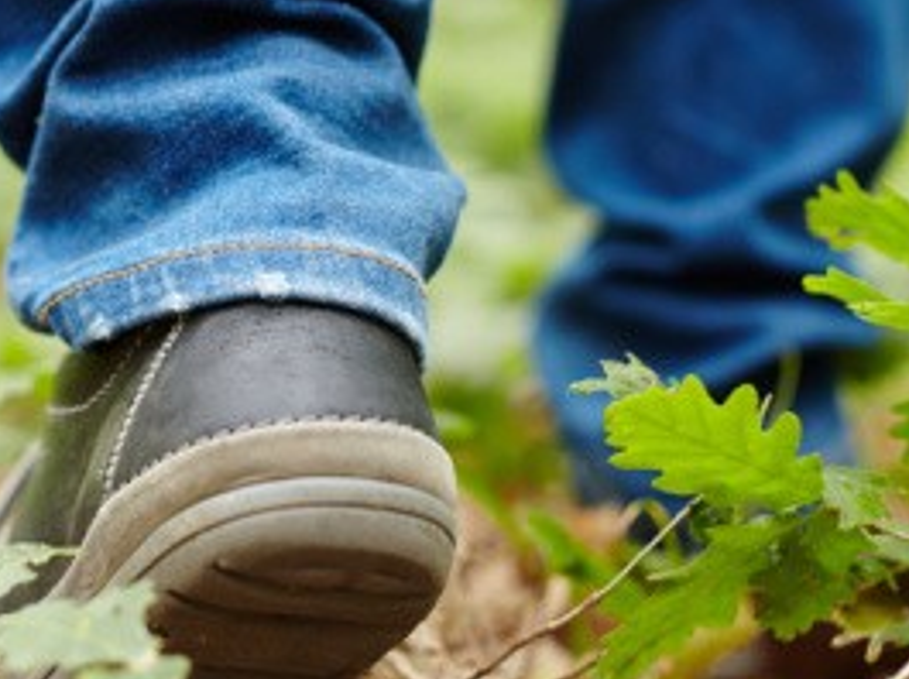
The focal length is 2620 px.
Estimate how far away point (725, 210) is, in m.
0.912
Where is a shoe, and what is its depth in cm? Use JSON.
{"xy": [224, 550], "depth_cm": 63.9}
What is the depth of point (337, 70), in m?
0.720
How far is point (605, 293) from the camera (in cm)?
94.5
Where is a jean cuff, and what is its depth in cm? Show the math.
Location: (231, 286)
Endpoints: (22, 306), (423, 279)
Size in pixels = sqrt((423 - 22)^2 + (306 - 279)^2) = 402 px
Actual size ≈ 10.5 cm
Distance = focal length * actual size / size in pixels = 2620 * 10.5 / 402 = 68.4 cm
